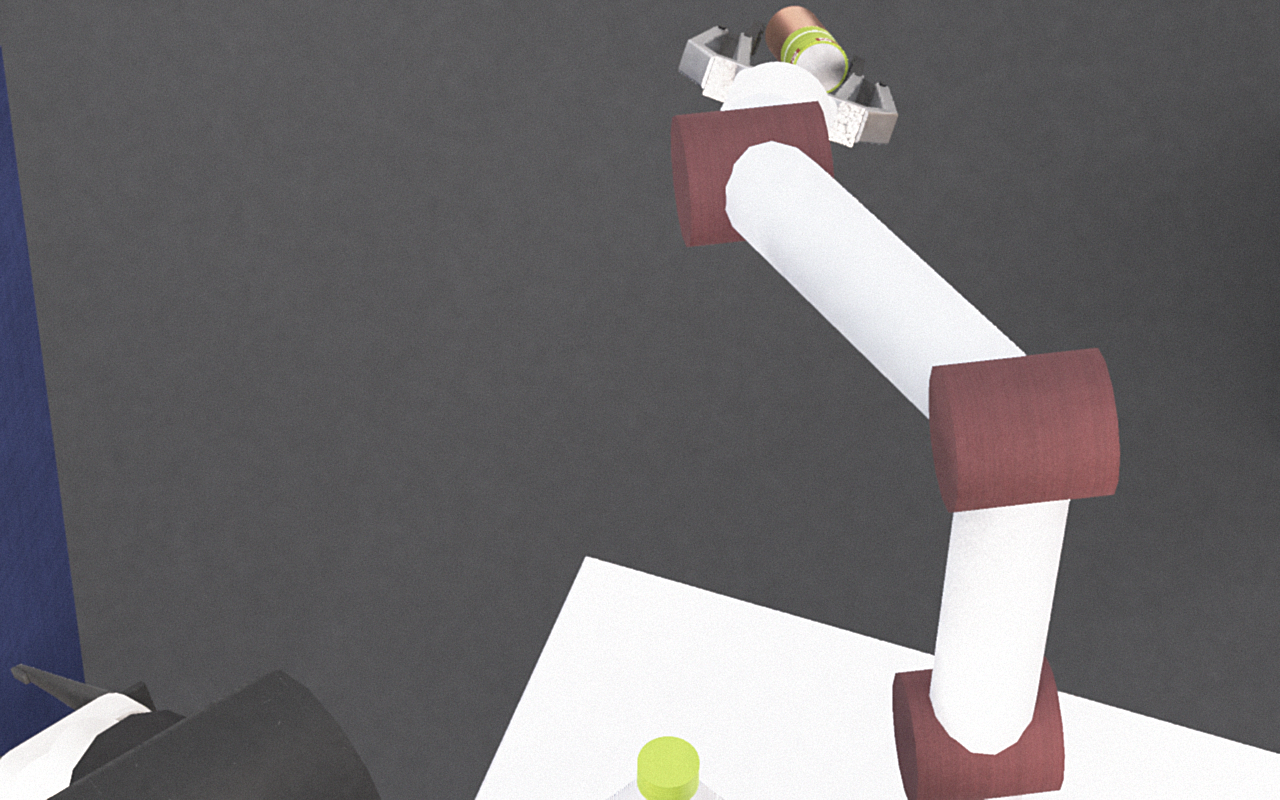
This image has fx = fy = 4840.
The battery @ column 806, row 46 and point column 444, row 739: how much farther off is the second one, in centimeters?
Around 88 cm

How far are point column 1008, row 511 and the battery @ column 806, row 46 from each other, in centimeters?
Around 58 cm

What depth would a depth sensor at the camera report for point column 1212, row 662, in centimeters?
Around 369 cm

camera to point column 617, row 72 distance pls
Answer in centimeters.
Around 407 cm

